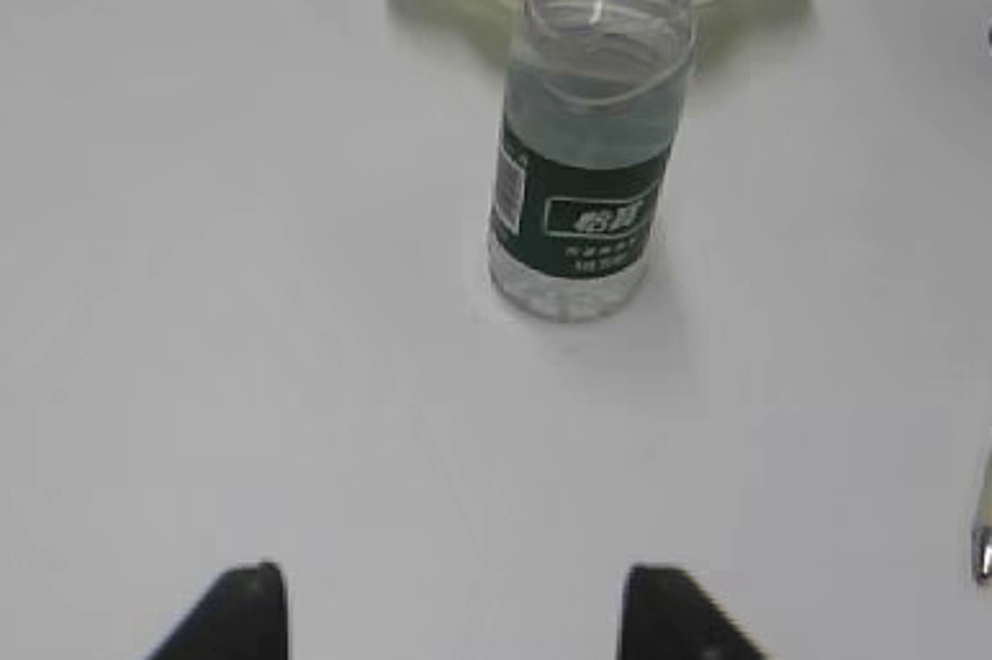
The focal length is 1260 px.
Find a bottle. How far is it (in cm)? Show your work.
Pixel: (602, 57)
Edges: (513, 52), (684, 86)
Size in pixels = sqrt((684 - 513)^2 + (86 - 52)^2) = 174 px
Real size ≈ 5.3 cm
Distance = focal length * real size / size in pixels = 1260 * 5.3 / 174 = 38.4 cm
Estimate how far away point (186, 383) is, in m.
0.430
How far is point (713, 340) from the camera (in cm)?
44.9
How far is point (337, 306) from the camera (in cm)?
45.5
